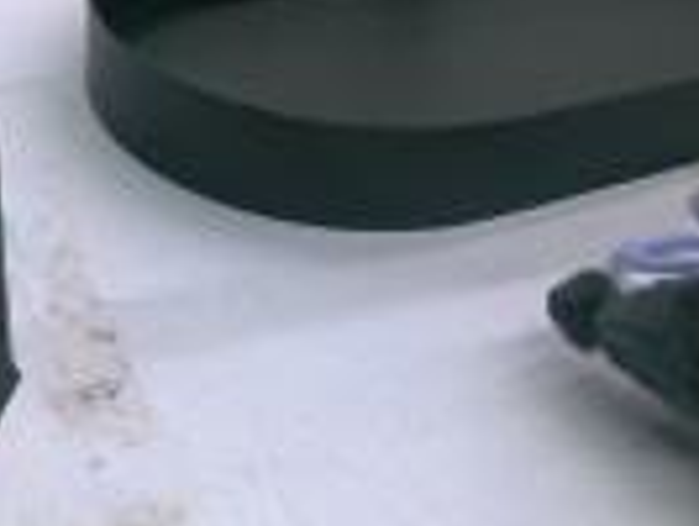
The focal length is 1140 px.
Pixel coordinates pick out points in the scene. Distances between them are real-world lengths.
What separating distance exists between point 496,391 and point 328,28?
0.546 feet

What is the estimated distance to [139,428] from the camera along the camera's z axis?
22.4 cm

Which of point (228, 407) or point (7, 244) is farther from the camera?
point (7, 244)

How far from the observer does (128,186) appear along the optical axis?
0.949 ft

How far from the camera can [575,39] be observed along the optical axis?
384 mm

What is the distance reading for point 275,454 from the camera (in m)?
0.224

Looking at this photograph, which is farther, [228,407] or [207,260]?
[207,260]

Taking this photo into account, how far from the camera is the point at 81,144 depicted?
0.301m

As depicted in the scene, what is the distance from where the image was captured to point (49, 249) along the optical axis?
10.43 inches

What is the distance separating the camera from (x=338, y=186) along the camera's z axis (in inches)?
10.87

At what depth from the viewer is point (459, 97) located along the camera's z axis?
345 mm

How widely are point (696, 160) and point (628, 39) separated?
0.076m

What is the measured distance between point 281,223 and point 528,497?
0.095 meters

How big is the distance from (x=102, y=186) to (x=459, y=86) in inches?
4.74

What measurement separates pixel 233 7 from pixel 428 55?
6.6 centimetres

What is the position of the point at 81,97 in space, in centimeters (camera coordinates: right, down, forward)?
(-7.7, -4.8, 32.1)

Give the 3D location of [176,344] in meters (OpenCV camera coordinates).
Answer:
(-0.038, 0.017, 0.244)

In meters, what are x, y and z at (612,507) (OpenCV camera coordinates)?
(0.049, 0.046, 0.224)

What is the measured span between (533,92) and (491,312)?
11.0 centimetres

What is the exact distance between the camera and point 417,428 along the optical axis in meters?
0.234
